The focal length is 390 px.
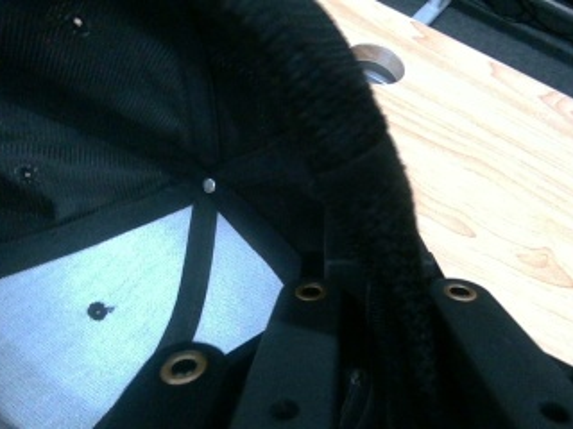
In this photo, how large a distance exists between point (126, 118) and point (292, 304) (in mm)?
149

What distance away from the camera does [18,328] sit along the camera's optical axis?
0.184 m

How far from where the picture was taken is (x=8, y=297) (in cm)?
19.0

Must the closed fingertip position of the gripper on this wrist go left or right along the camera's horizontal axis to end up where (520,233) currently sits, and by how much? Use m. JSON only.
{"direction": "right", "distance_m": 0.132}

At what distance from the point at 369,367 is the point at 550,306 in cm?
19.9

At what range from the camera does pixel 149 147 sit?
19.8 centimetres

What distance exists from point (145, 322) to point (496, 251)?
0.202m

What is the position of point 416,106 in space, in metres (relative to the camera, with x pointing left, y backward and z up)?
(-0.100, -0.290, 0.083)

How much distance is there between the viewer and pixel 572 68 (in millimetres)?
1411

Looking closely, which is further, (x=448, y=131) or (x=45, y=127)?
(x=448, y=131)

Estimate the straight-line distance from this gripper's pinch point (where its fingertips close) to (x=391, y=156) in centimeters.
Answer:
5.1

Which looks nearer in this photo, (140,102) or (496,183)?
(140,102)

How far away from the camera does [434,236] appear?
23.0cm

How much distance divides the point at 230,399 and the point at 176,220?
0.163m

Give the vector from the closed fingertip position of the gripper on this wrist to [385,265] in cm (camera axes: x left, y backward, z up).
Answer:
(0.3, 4.6, -0.2)

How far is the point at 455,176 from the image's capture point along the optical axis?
0.258 m

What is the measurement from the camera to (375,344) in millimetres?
70

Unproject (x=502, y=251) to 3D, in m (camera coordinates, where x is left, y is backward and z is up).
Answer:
(-0.134, -0.230, -0.023)

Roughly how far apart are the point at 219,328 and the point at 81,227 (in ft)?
0.280

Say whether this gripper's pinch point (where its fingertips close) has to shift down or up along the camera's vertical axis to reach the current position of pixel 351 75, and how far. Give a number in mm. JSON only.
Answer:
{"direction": "up", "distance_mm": 28}

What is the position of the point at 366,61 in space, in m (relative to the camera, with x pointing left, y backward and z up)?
(-0.065, -0.312, 0.125)

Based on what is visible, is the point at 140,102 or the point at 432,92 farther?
the point at 432,92

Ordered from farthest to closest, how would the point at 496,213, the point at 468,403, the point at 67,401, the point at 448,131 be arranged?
the point at 448,131, the point at 496,213, the point at 67,401, the point at 468,403

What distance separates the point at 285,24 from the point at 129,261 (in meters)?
0.174

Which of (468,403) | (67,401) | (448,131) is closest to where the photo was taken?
(468,403)

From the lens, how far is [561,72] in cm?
139.2

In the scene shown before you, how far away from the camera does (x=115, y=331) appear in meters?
0.187
